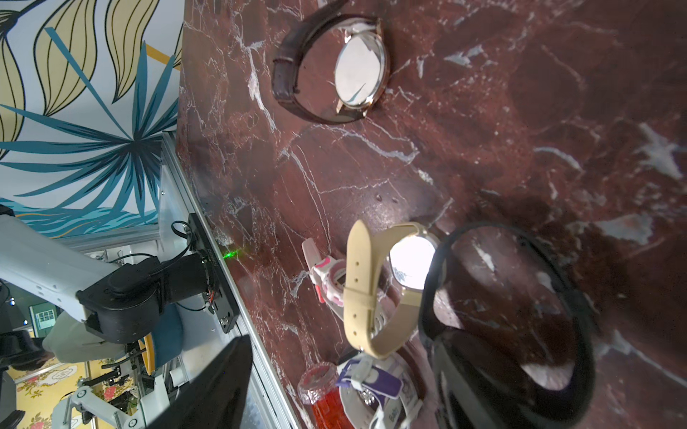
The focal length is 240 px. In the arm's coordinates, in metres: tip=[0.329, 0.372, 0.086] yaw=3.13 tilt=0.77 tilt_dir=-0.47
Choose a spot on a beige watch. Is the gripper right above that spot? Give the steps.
Beige watch: pixel (368, 249)
Where the gripper would land: (357, 333)
Offset right in the picture: about 0.000 m
Offset up in the picture: about 0.034 m
Picture right, in the arm's axes = (cos(yaw), sin(yaw)) = (cos(3.13), sin(3.13)) = (-1.000, 0.012)
Picture up, in the arm's axes = (-sin(yaw), cos(yaw)) = (-0.012, -1.000)
Move = offset right * picture right + offset up * picture up = 0.000 * (-1.000, 0.012) + 0.034 * (-0.012, -1.000) = (0.000, -0.034) m
Goal = tip + move = (0.329, 0.372) + (0.000, -0.034) = (0.329, 0.338) m
Distance to move = sqrt(0.000^2 + (-0.034)^2) = 0.034 m
Lined up (within 0.02 m)? 0.034 >= 0.02, so no
